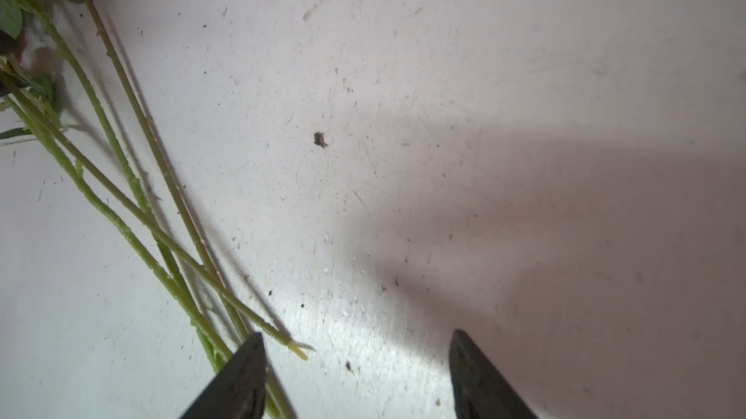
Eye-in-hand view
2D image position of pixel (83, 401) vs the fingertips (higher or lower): lower
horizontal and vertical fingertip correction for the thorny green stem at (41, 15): 247 millimeters to the left, 88 millimeters up
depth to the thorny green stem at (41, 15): 231 millimeters
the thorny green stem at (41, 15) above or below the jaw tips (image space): above
